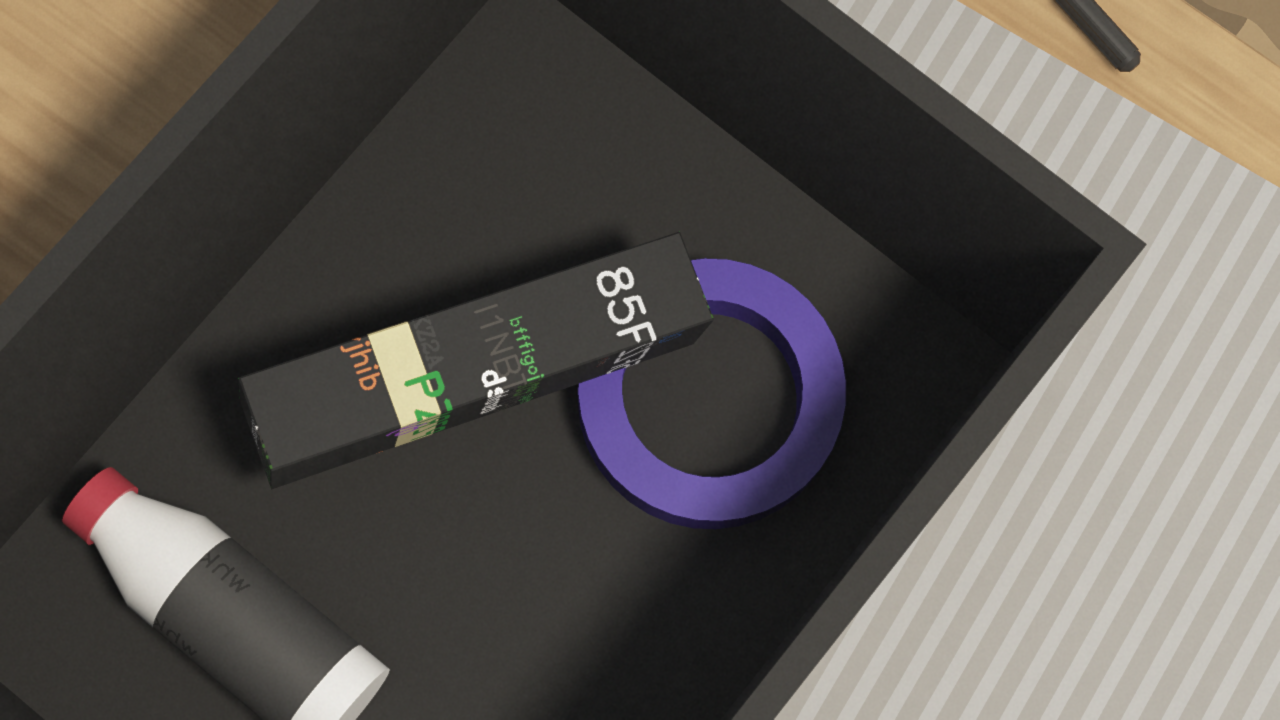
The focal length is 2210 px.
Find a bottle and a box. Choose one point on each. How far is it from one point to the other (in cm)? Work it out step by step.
Bottle: pixel (224, 606), depth: about 87.5 cm
Box: pixel (473, 359), depth: about 86.7 cm
Gap across the image: about 13.9 cm
Depth gap = 87.5 - 86.7 = 0.8 cm
Distance = sqrt(gap across the image^2 + depth gap^2) = sqrt(13.9^2 + 0.8^2) = 13.9 cm
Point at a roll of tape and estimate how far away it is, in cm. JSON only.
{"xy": [764, 481], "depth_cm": 91.8}
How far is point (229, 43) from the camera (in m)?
0.982
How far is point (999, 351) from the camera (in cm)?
95.9
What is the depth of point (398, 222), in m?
0.962
